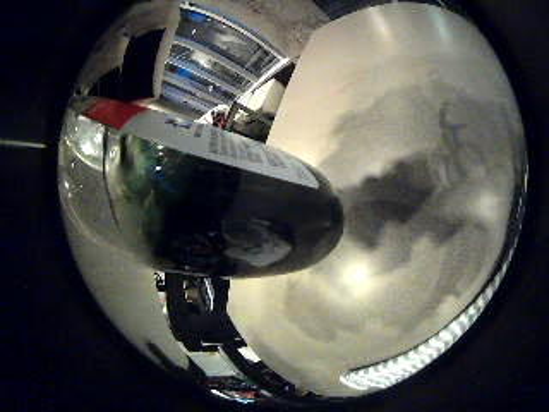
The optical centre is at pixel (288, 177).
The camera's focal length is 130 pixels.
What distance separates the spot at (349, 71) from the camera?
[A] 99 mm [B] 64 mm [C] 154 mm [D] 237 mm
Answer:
[C] 154 mm
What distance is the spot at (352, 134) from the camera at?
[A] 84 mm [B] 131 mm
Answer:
[B] 131 mm
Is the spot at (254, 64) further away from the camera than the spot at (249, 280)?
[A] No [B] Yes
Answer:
[B] Yes
